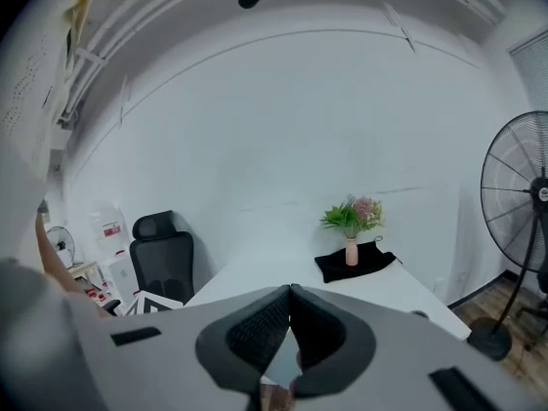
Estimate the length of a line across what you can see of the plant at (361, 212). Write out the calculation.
Actual size ≈ 24.2 cm
Edges: (329, 228), (380, 203)
Size in pixels = √((380 − 329)² + (228 − 203)²) = 57 px
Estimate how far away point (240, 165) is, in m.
0.725
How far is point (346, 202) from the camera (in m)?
0.706
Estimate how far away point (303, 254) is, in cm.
76.7
